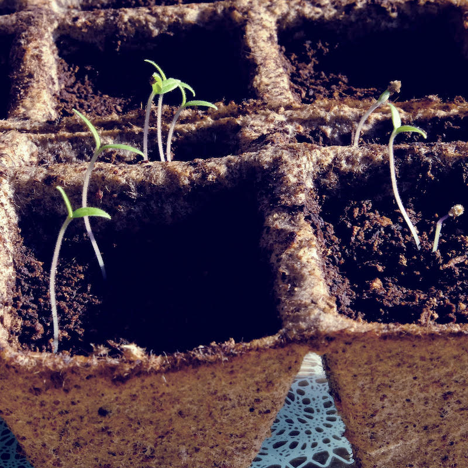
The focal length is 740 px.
Q: Do you know how wide the sprout seen at 87,181 is, in mm? A rough figure will do. Write numbers in words.
A: Eleven millimetres
Q: How far off is the bent stem seen at 57,252 from whoever took this picture, in mm? A rough figure will do. Write numbers in words.
A: One hundred twenty-six millimetres
Q: The thin white stem seen at 53,283 — real length, in mm? A rough figure will do. Write numbers in words.
A: Twenty-two millimetres
